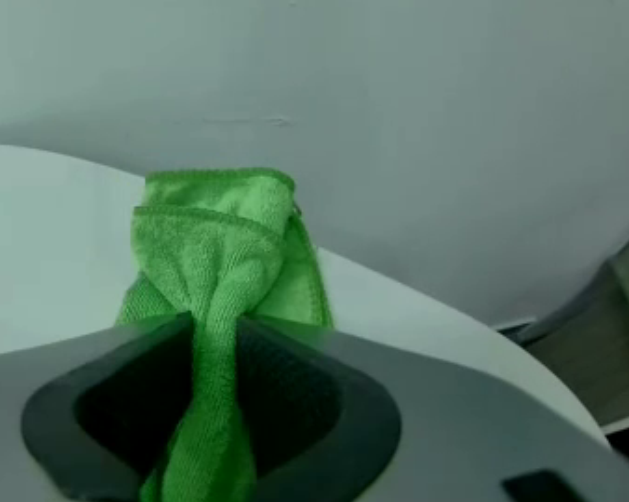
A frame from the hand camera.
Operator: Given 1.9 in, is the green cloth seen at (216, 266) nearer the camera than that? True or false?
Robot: False
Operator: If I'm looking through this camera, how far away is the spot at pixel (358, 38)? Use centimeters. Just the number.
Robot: 16.9
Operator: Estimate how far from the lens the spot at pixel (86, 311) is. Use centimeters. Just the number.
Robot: 11.5
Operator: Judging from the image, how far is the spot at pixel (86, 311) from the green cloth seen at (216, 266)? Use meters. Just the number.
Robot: 0.077
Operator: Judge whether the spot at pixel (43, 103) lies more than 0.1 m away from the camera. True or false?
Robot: True
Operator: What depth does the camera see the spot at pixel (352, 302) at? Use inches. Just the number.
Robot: 5.9
